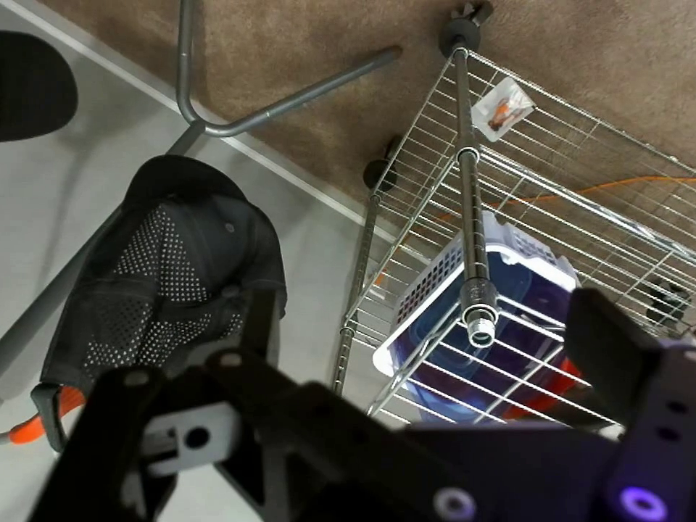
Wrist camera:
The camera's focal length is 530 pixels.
(1) What is the distance between the camera and the spot at (14,235)?
Solution: 873 mm.
(2) How far is the spot at (283,326) from where the picture was taken?
Solution: 1085 mm.
(3) Which one is more distant from the lens: the spot at (209,266) or the spot at (686,49)?
Solution: The spot at (686,49).
